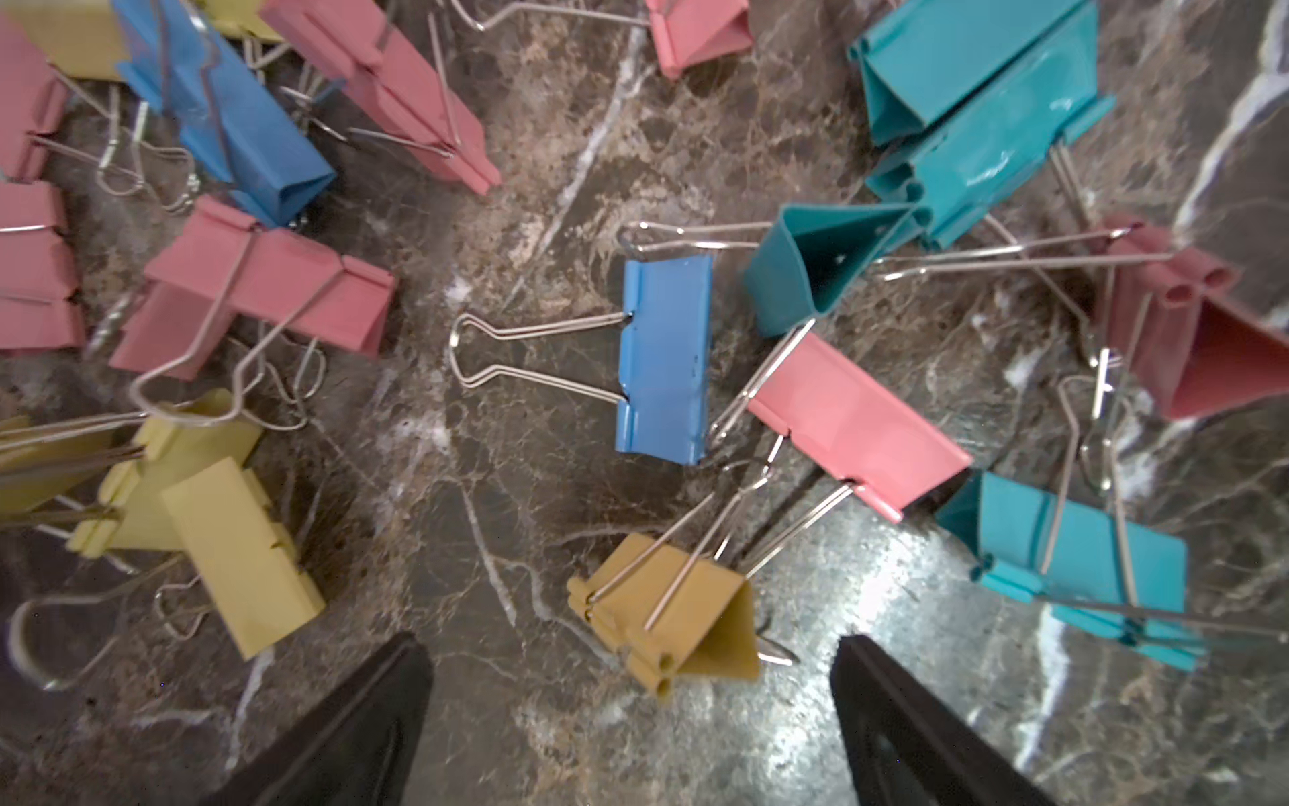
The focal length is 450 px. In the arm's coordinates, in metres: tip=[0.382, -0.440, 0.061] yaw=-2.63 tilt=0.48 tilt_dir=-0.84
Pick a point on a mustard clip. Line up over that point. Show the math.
Mustard clip: at (669, 606)
Going straight down, the gripper lands at: (638, 615)
Gap right in the picture ~ 0.008 m
Gap up in the picture ~ 0.002 m
Picture right, in the arm's axes = (cos(yaw), sin(yaw)) = (cos(-2.63), sin(-2.63)) = (-0.872, -0.490)
Picture up, in the arm's axes = (-sin(yaw), cos(yaw)) = (0.490, -0.872)
Move = gap right * picture right + gap up * picture up = 0.008 * (-0.872, -0.490) + 0.002 * (0.490, -0.872) = (-0.006, -0.006) m
New position = tip + move = (0.382, -0.440) + (-0.006, -0.006) = (0.376, -0.446) m
Length of the move = sqrt((-0.006)**2 + (-0.006)**2) = 0.008 m
Lined up to begin with (within 0.02 m)? 0.008 < 0.02, so yes
